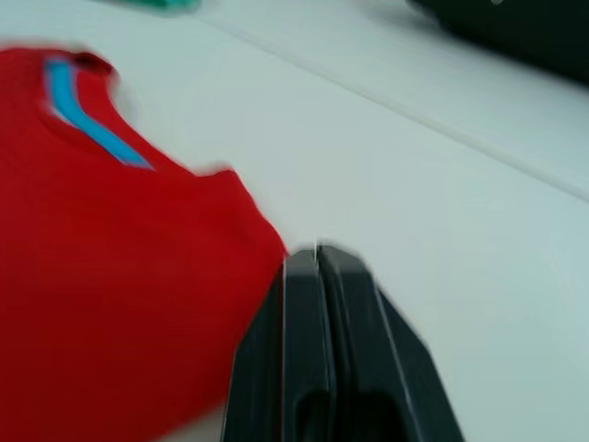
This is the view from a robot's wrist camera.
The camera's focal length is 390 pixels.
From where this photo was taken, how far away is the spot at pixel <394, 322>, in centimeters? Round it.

approx. 7 centimeters

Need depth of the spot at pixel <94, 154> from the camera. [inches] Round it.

approx. 6 inches

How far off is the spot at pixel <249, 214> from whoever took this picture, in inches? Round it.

approx. 5 inches

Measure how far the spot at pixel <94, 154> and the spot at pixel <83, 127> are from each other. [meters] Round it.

approx. 0.02 meters

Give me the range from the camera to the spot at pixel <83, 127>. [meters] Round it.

approx. 0.17 meters

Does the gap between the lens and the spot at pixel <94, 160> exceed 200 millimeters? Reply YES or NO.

NO

